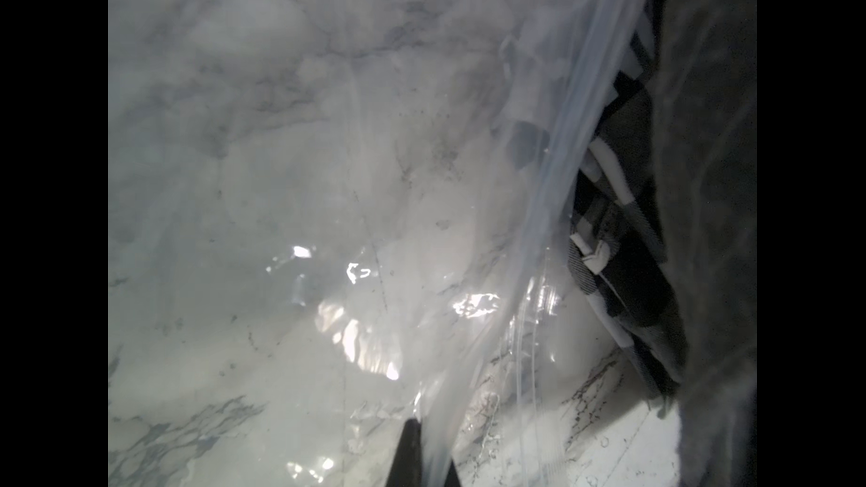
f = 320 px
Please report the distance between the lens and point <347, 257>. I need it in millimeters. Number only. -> 138
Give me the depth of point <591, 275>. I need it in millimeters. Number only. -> 157
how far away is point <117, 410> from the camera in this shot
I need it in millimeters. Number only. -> 114
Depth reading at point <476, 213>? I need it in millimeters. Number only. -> 154
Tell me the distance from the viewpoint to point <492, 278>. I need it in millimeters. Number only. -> 158
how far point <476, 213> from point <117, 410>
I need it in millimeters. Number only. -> 166
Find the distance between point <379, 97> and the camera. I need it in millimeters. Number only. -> 139
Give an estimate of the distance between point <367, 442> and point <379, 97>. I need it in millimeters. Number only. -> 147
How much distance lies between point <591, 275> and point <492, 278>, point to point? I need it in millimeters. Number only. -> 47
